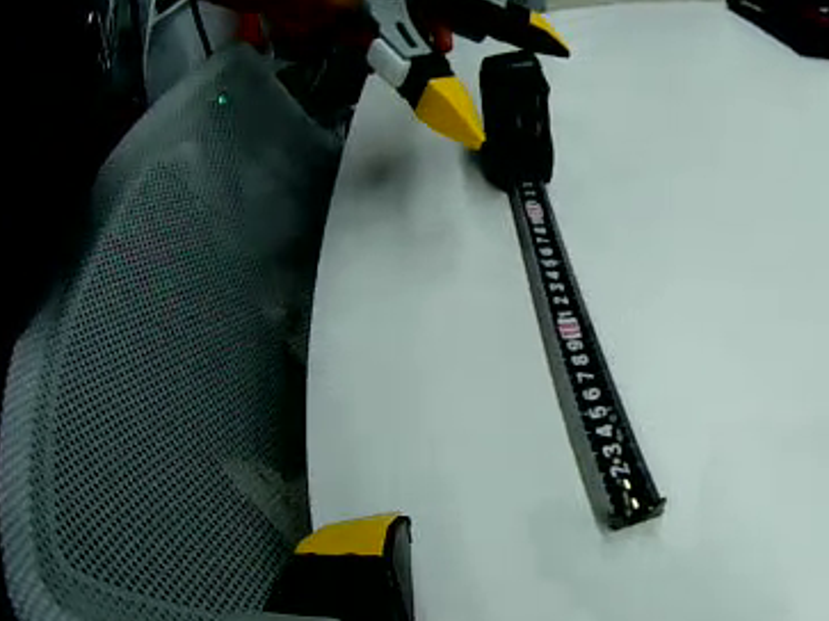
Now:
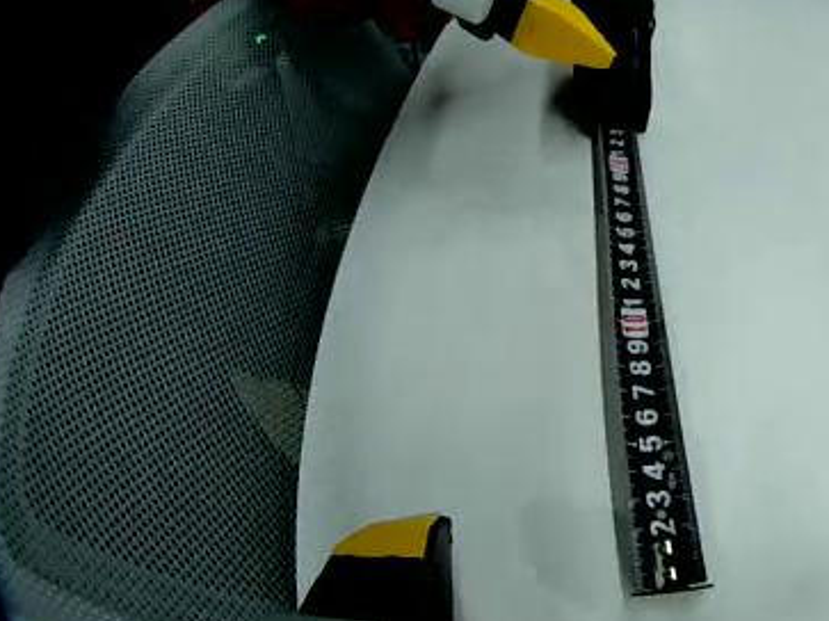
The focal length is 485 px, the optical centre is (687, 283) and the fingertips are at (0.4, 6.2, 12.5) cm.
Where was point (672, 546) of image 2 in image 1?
[629, 482]
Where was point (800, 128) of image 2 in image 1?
[681, 160]
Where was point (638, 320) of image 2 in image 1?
[571, 326]
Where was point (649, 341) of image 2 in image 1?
[583, 340]
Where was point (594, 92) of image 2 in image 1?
[505, 150]
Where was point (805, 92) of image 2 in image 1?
[681, 128]
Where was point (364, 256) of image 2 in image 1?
[331, 309]
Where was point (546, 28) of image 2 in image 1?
[440, 110]
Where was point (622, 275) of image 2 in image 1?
[553, 295]
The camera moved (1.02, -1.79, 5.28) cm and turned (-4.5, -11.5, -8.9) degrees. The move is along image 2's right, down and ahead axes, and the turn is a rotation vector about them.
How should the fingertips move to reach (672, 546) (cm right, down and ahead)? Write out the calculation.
In image 1: (629, 482)
Lens distortion: too large to triangulate
Depth by eye ≈ 13.9 cm
Right of the camera ≈ -0.5 cm
Down from the camera ≈ 8.4 cm
From the fingertips = (right, down, depth) − fingertips = (-0.5, 8.4, 13.9) − (0.4, 6.2, 12.5) = (-0.9, 2.2, 1.4) cm
Would closing now pinch that exact spot? no
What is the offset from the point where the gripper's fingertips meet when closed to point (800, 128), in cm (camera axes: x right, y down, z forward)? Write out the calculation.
In image 1: (681, 160)
Lens distortion: small
Without the rotation = (681, 160) rotated by (4.5, 11.5, 8.9) degrees = (803, 124)
Disparity in y = 124 − 128 = -4 px, too small to triangulate
Depth by eye ≈ 27.8 cm
Right of the camera ≈ 6.9 cm
Down from the camera ≈ -9.4 cm
From the fingertips = (right, down, depth) − fingertips = (6.9, -9.4, 27.8) − (0.4, 6.2, 12.5) = (6.5, -15.6, 15.3) cm
Would closing now pinch that exact spot? no
